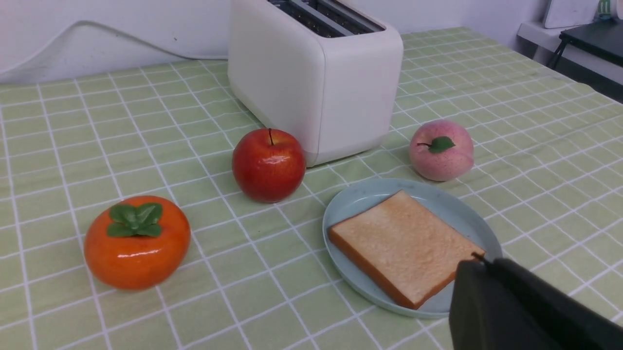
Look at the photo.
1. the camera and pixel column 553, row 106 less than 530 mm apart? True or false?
false
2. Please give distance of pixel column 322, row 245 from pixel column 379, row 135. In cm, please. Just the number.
17.7
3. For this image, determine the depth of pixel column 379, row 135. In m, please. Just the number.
0.552
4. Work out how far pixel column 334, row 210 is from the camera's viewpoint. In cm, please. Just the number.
47.9
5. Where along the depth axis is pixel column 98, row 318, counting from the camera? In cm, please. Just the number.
35.3
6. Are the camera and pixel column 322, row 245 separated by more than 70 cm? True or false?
false
